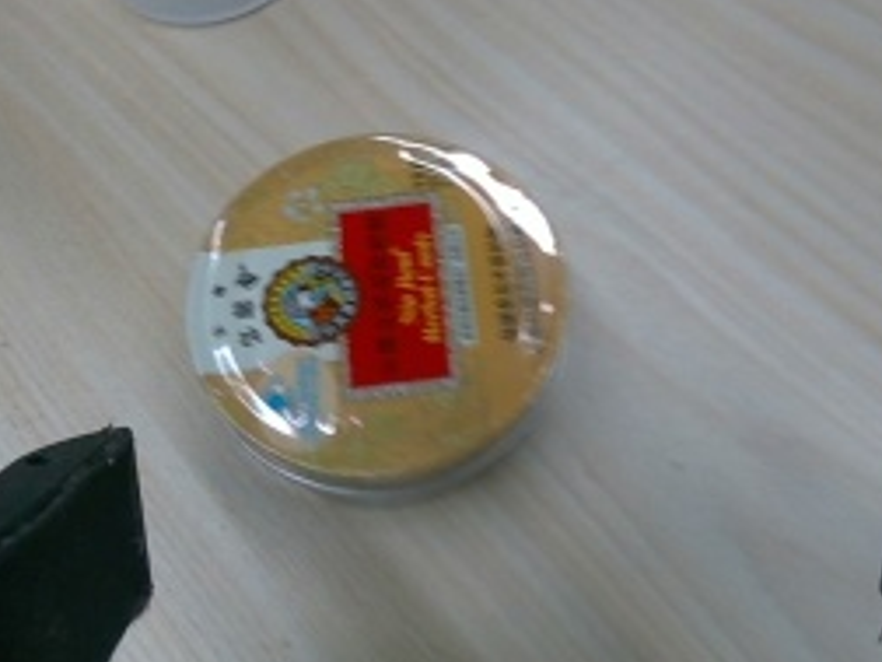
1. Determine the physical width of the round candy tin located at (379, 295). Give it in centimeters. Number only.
6.7
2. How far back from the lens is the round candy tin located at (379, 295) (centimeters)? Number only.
13.6
